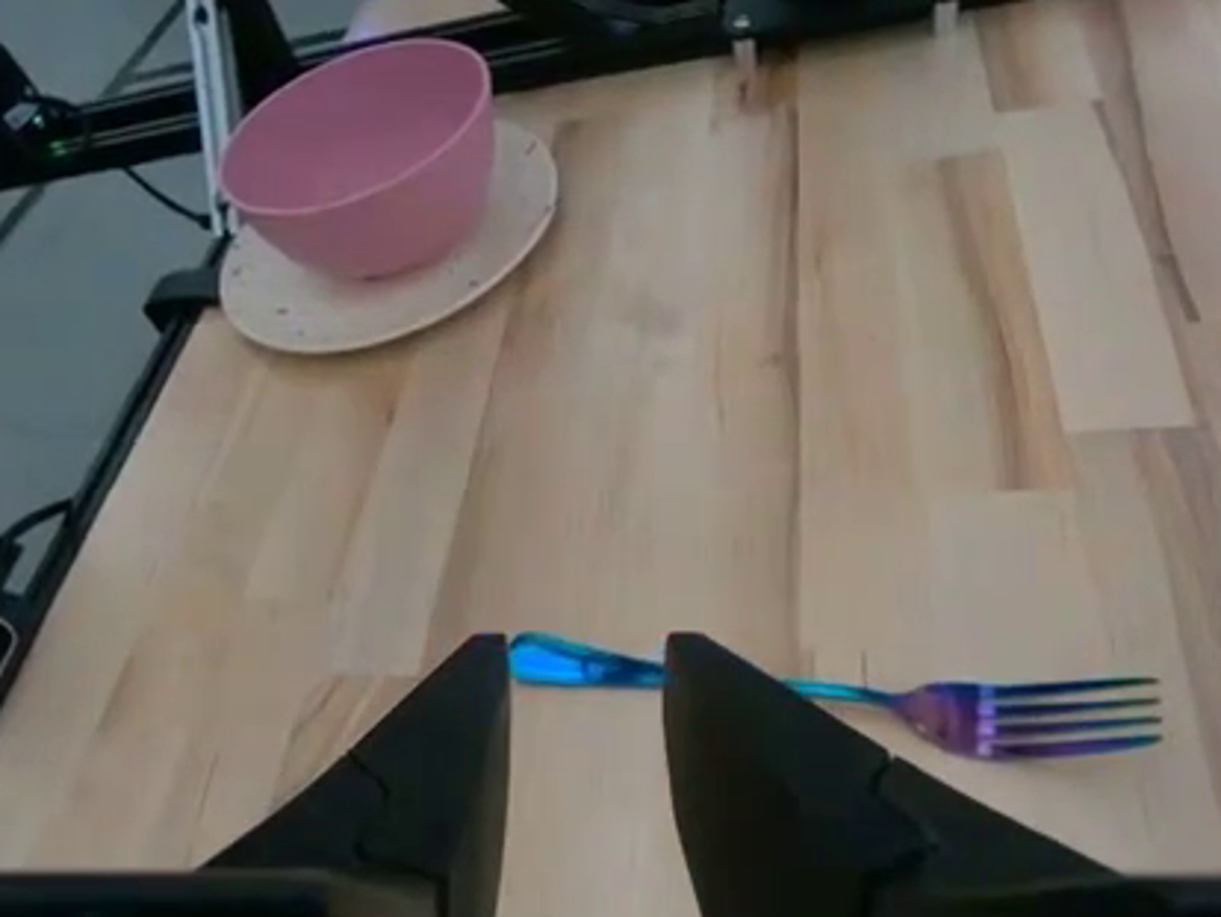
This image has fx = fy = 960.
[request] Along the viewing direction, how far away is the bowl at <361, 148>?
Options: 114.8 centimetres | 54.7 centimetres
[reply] 54.7 centimetres
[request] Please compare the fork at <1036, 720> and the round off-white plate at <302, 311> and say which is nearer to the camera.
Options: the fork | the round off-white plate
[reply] the fork
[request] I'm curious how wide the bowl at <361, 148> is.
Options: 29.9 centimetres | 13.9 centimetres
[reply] 13.9 centimetres
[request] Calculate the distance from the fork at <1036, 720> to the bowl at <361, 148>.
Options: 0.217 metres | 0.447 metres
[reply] 0.447 metres
